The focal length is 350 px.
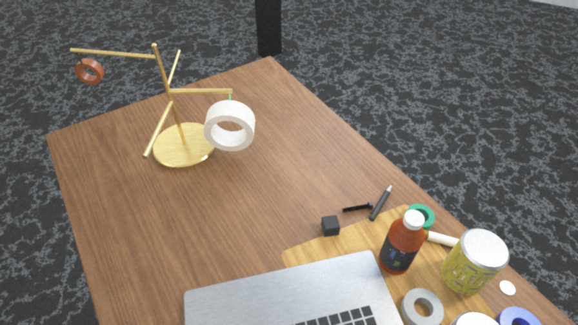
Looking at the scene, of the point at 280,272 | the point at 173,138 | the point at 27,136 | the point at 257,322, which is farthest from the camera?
the point at 27,136

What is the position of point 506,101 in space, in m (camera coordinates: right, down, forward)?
(1.365, -0.383, 2.217)

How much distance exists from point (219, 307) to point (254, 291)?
0.209 ft

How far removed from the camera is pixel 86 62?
69.6 centimetres

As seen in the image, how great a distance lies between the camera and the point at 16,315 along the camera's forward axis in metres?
1.35

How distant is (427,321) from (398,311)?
4.8cm

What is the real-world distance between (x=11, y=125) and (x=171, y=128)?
5.830 feet

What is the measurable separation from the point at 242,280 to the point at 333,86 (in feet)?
6.14

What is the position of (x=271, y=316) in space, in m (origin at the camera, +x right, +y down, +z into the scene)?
(-0.028, 0.257, 0.586)

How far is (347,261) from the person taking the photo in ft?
2.14

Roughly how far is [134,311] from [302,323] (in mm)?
288

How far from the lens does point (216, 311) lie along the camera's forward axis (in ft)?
1.94

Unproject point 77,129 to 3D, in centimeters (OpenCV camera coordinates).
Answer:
(-54.2, -8.4, 90.5)

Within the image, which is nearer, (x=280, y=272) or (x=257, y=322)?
(x=257, y=322)

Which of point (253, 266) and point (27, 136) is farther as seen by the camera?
point (27, 136)

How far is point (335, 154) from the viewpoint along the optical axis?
0.85 m

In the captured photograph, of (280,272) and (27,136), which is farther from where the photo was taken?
(27,136)

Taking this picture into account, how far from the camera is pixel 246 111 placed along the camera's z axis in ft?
2.48

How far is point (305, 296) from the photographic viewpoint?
608mm

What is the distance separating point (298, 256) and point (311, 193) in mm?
151

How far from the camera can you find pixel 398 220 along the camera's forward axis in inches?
23.12

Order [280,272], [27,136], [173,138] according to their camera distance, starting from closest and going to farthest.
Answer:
1. [280,272]
2. [173,138]
3. [27,136]

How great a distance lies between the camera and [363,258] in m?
0.66
